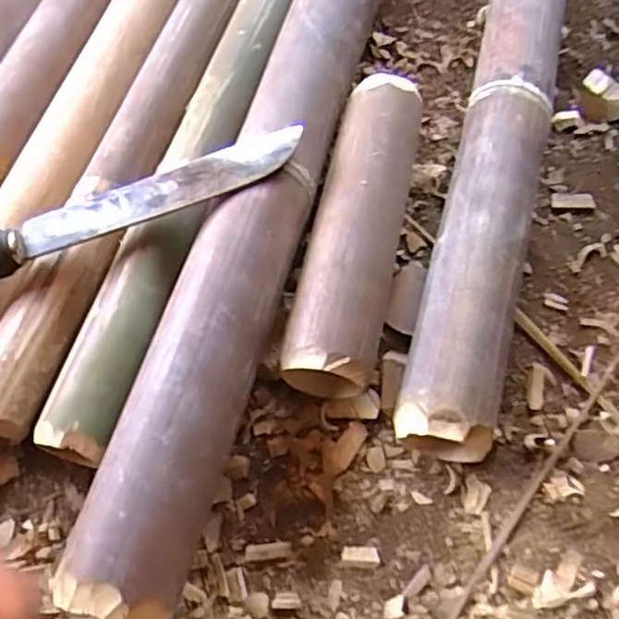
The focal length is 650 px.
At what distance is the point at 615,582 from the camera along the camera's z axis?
0.412m

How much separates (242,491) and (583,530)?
23.0 cm

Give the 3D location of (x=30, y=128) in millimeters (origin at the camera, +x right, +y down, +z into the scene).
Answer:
(-225, -146, 528)

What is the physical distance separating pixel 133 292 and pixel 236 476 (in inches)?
5.81

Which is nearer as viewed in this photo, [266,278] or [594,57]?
[266,278]

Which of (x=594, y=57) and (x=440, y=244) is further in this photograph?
(x=594, y=57)

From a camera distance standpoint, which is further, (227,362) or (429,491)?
(429,491)

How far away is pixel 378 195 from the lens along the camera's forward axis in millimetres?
467

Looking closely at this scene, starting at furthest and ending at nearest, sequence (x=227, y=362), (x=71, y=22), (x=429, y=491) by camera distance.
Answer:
1. (x=71, y=22)
2. (x=429, y=491)
3. (x=227, y=362)

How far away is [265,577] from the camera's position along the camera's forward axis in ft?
1.414

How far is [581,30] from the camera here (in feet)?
2.101

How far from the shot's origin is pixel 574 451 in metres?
0.450

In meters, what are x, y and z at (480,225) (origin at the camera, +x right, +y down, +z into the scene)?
(0.120, -0.059, 0.457)

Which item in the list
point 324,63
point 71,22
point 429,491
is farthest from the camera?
point 71,22

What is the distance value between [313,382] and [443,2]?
450 millimetres

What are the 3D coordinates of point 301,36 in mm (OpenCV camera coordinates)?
(-6, -222, 532)

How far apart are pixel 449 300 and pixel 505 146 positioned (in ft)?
0.446

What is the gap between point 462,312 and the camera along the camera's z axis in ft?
1.409

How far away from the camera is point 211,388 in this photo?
1.304 feet

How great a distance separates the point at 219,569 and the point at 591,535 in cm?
24.6

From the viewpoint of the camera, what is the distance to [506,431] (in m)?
0.463

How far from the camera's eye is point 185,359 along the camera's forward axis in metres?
0.403

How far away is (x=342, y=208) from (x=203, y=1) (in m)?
0.266
